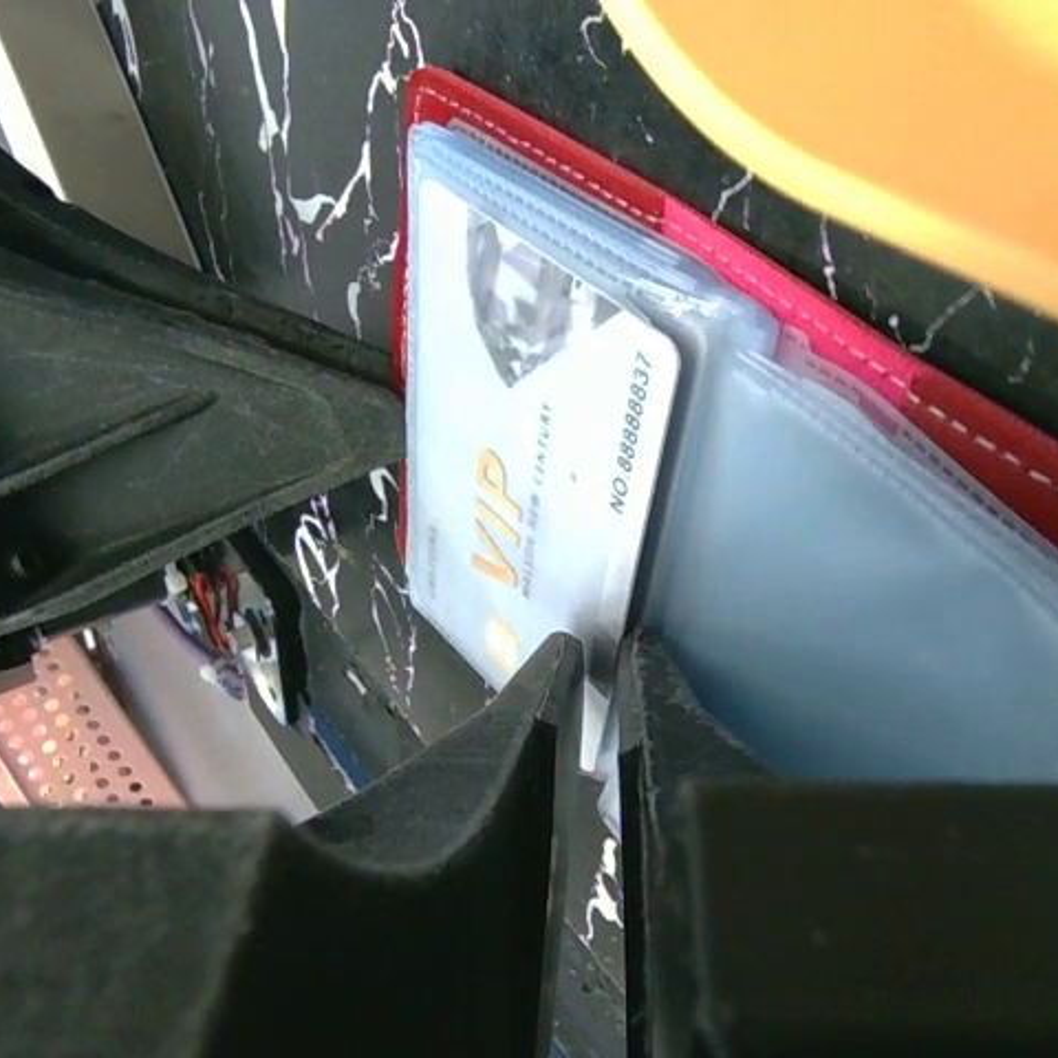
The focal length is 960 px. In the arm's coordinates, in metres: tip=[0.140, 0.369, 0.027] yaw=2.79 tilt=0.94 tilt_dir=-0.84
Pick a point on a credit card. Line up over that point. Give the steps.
Credit card: at (543, 364)
Spot straight below the gripper: (594, 652)
Error right in the image ≈ -0.008 m
Error up in the image ≈ 0.044 m
Image right, in the arm's axes = (cos(yaw), sin(yaw)) = (cos(2.79), sin(2.79)) = (-0.939, 0.344)
Image up, in the arm's axes = (-sin(yaw), cos(yaw)) = (-0.344, -0.939)
Move = error right × image right + error up × image up = -0.008 × (-0.939, 0.344) + 0.044 × (-0.344, -0.939) = (-0.008, -0.044) m
New position = tip + move = (0.140, 0.369) + (-0.008, -0.044) = (0.132, 0.325) m
Distance to move = √((-0.008)² + (-0.044)²) = 0.045 m
Lined up already (within 0.02 m)? 0.045 ≥ 0.02, so no
